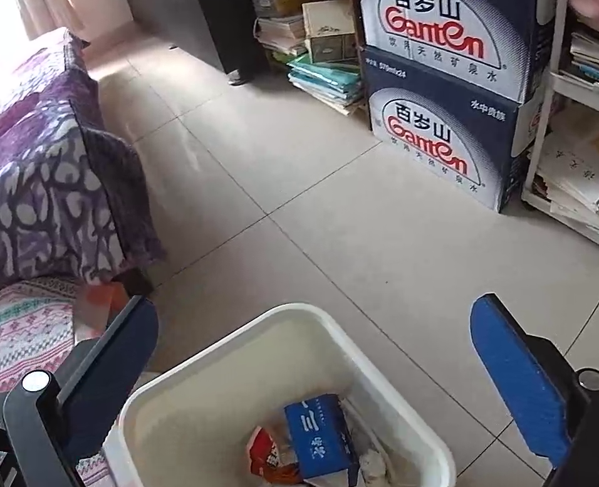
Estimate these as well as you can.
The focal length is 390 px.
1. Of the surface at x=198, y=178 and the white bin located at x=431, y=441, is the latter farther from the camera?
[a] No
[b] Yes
[a]
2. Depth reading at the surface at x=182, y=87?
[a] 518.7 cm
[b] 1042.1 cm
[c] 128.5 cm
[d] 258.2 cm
[c]
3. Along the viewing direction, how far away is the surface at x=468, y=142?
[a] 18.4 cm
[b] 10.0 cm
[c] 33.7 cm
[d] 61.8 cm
[d]
